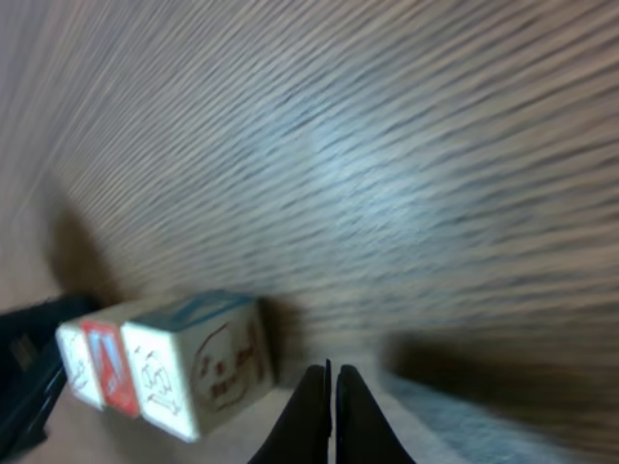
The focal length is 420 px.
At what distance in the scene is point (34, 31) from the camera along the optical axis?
19.5cm

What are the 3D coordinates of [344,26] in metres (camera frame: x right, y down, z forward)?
(0.008, -0.043, 0.087)

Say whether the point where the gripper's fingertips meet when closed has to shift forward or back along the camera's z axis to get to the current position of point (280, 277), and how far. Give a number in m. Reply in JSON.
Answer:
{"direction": "forward", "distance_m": 0.023}

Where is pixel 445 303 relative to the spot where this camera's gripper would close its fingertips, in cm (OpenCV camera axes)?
(2.3, -2.0, -0.9)

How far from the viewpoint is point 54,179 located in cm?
22.0

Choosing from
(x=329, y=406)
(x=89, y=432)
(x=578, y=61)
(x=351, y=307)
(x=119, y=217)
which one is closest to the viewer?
(x=578, y=61)

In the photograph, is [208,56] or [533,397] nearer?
[533,397]

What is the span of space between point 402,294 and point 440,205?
2.2 centimetres

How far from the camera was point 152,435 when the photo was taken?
0.687ft

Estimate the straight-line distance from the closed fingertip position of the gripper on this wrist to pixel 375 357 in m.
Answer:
0.013

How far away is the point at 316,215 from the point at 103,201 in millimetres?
122

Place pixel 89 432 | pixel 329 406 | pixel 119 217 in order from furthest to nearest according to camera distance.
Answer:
pixel 89 432 → pixel 119 217 → pixel 329 406

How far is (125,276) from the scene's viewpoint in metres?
0.187

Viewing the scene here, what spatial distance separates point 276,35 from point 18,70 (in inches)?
7.32

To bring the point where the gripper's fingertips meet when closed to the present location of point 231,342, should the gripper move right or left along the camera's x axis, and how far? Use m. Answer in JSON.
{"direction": "left", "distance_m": 0.026}

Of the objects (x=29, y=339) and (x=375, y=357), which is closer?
(x=375, y=357)

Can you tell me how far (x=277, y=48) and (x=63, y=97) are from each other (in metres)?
0.136

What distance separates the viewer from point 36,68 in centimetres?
20.2

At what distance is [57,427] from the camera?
33.7 cm

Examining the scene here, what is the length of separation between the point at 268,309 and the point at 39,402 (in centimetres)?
14.2

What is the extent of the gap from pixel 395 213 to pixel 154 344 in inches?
2.80

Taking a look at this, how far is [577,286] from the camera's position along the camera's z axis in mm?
68

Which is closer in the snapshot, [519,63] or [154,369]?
[519,63]

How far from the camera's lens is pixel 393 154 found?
0.282ft

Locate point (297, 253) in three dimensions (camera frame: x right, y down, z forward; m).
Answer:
(-0.003, 0.006, 0.112)

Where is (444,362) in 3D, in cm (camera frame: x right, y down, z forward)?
(2.9, 2.8, 8.9)

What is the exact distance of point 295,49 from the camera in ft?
0.318
